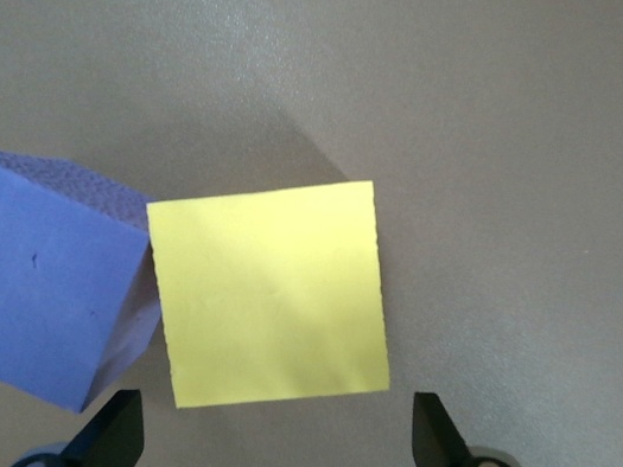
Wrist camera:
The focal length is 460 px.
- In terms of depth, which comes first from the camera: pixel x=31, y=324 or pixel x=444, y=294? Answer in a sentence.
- That would be pixel x=31, y=324.
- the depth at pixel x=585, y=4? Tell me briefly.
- Close to 17.8 cm.
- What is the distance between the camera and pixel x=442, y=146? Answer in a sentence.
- I'd estimate 18.4 cm.
